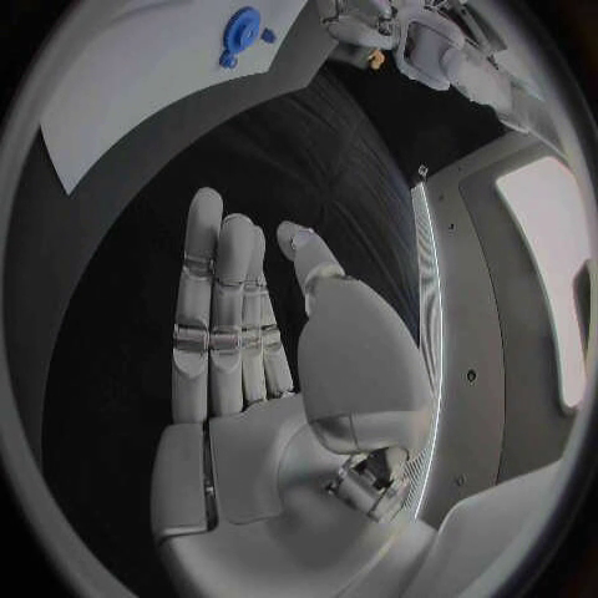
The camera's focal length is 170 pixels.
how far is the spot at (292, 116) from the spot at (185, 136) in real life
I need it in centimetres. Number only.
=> 86.5
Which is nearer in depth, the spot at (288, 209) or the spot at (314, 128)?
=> spot at (288, 209)
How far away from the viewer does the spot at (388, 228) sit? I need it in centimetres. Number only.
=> 112.0
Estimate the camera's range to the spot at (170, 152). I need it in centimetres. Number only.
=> 18.5
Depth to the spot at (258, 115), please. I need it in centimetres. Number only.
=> 62.1
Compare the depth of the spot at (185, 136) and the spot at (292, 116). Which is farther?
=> spot at (292, 116)
